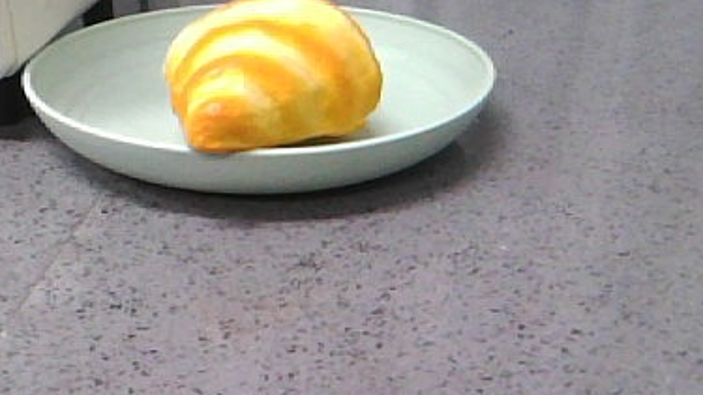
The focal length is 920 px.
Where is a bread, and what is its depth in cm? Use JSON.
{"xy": [270, 72], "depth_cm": 31.1}
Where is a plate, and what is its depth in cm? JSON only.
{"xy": [435, 81], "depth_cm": 41.5}
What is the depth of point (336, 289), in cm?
28.7
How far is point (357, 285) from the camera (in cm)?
28.9
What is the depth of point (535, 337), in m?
0.263
